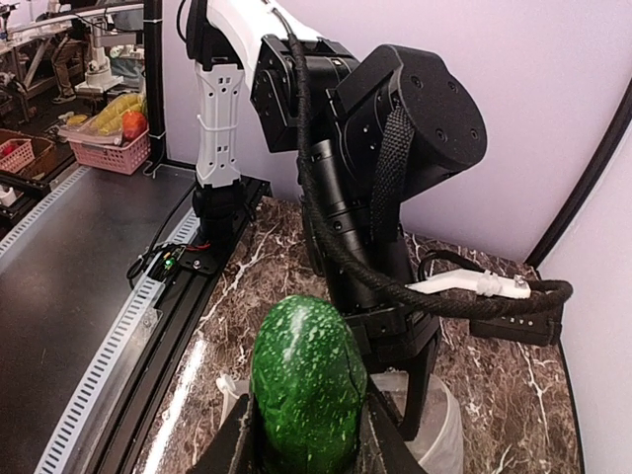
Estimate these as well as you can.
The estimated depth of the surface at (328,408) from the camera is 79 millimeters.
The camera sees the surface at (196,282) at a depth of 555 millimeters.
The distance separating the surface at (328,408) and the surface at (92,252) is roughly 631 millimeters.
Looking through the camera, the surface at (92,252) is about 555 millimeters away.
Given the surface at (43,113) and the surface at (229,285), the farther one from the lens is the surface at (43,113).
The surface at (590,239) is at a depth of 576 millimeters.
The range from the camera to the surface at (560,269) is 659 millimeters.
